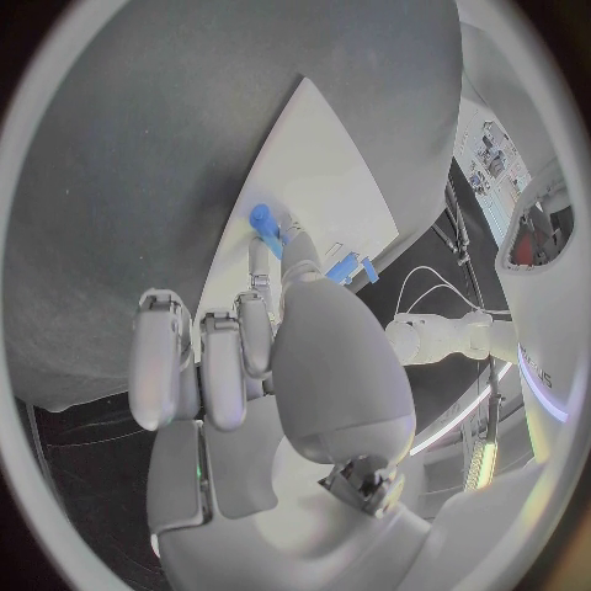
The Euclidean distance from the spot at <349, 192> to the board located at <334, 172> measures 3.2 centimeters.
The board located at <334, 172> is at a depth of 10.9 centimeters.
Measured from the camera, the spot at <291, 164> is 8.9 centimeters away.
Comparing the spot at <294, 190> with the spot at <349, 192>, the object at greater depth is the spot at <349, 192>.
The camera is separated from the spot at <153, 229> by 7.3 centimeters.
